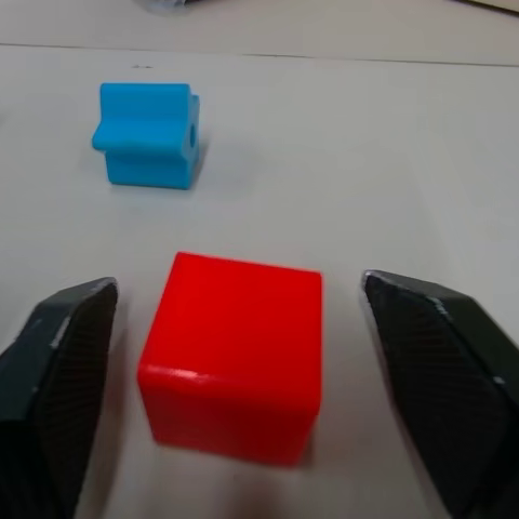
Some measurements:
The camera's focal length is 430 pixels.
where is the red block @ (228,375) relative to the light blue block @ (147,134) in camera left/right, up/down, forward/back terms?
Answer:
0.020 meters to the right / 0.057 meters down / 0.060 meters back
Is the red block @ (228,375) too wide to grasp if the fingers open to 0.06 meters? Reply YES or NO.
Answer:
NO
